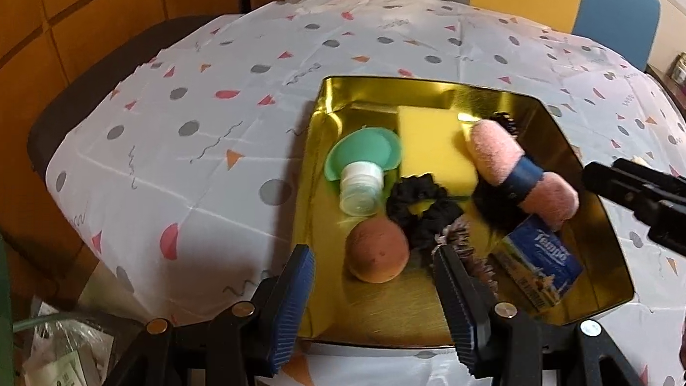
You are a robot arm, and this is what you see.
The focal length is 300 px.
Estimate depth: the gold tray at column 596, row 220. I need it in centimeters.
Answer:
Roughly 23.2 cm.
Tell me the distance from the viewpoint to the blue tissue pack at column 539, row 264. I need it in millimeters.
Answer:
207 mm.
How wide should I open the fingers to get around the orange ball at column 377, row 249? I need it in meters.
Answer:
0.044 m or so.
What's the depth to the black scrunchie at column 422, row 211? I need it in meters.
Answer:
It's roughly 0.235 m from the lens.
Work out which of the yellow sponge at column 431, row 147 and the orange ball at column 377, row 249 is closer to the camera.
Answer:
The closer one is the orange ball.
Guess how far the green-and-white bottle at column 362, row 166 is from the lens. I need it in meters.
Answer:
0.255 m, roughly.
